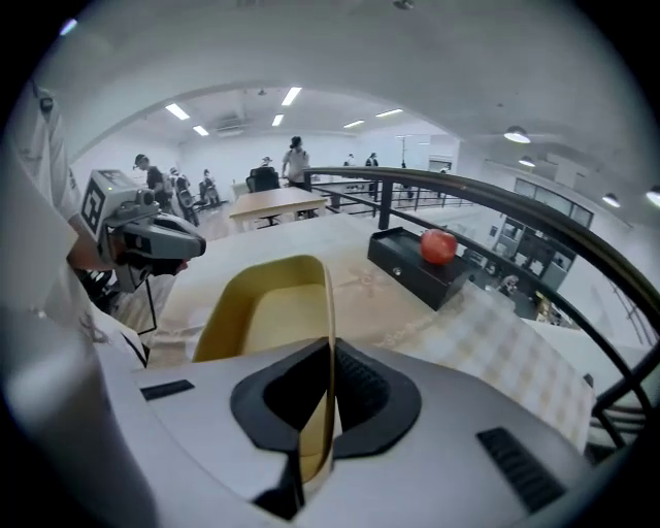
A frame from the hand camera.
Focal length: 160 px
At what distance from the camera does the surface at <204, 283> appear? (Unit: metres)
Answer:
I'd estimate 0.371 metres.
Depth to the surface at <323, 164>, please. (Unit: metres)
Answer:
About 5.017 metres.
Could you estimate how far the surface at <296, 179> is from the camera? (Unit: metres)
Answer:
I'd say 2.577 metres.
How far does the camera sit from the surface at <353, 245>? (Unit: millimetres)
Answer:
535 millimetres, roughly.
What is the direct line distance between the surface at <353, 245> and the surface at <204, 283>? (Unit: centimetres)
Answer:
Around 48.2 centimetres, point to point.
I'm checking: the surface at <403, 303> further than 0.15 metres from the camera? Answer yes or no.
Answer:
Yes
